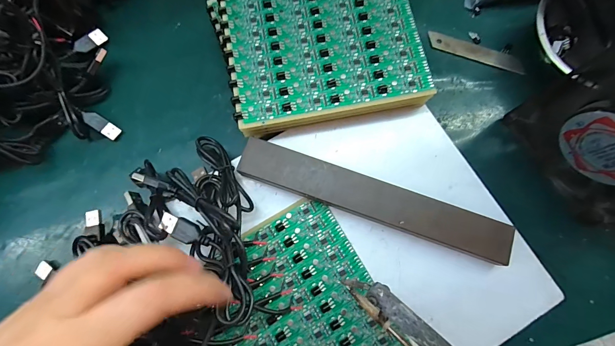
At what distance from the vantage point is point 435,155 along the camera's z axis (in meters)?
0.250

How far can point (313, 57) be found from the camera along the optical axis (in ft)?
0.800

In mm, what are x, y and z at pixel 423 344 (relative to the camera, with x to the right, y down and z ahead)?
(64, 94, 166)

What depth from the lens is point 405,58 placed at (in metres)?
0.241

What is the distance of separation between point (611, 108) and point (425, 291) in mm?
178

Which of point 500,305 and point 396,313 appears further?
point 500,305

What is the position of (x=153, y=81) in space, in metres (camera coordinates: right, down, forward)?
(-0.157, -0.093, 0.308)

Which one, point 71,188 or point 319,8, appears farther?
point 71,188

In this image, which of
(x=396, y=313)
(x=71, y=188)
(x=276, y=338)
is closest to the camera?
(x=396, y=313)

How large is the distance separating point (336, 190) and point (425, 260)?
0.290 ft

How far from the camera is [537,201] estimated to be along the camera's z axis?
27.7cm

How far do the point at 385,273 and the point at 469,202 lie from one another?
0.287 feet

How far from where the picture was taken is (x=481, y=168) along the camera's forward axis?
30.5 cm

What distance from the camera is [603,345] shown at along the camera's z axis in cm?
54.7

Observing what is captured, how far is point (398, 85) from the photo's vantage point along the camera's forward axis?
236 millimetres

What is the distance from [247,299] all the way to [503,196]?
0.842ft

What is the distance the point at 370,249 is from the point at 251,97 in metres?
0.150

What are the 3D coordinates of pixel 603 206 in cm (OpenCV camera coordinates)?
(24.3, 2.8, 24.8)

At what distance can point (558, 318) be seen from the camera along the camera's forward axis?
0.844 feet

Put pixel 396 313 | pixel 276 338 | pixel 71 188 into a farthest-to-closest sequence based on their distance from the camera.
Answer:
pixel 71 188 > pixel 276 338 > pixel 396 313

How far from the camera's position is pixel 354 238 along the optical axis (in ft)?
0.775

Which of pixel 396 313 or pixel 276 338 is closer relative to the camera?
pixel 396 313

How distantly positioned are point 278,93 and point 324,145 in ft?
0.183
